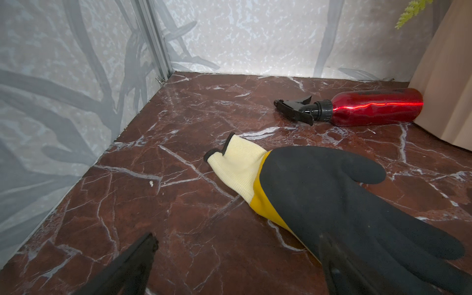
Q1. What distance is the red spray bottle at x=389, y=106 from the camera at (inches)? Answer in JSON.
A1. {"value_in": 9.1}

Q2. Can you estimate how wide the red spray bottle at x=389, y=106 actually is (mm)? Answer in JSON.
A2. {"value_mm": 46}

